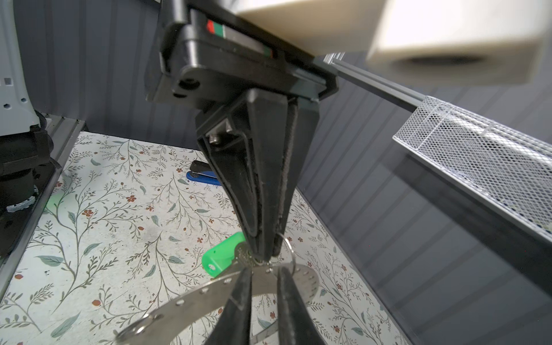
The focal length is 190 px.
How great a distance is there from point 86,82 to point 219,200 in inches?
18.52

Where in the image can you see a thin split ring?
[288, 244]

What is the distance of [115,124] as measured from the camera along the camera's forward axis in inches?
23.90

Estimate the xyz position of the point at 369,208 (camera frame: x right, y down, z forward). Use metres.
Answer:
(0.331, 0.119, 0.615)

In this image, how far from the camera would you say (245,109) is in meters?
0.086

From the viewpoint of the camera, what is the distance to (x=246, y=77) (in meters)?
0.076

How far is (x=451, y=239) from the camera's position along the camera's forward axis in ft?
1.491

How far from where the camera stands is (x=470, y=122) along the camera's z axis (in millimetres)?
369

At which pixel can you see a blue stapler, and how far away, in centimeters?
(203,176), 58.8 centimeters

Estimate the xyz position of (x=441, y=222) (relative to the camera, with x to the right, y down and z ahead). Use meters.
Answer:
(0.430, 0.126, 0.473)

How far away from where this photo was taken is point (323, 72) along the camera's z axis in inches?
4.64

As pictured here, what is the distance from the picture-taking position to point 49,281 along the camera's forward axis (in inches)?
10.85

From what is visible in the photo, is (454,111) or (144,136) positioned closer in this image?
(454,111)

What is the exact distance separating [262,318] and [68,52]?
0.738 metres

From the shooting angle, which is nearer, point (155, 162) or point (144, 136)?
point (155, 162)

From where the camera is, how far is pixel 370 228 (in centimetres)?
60.9

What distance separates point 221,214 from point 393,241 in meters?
0.492

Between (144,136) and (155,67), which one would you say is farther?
(144,136)

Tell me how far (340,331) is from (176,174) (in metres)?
0.543
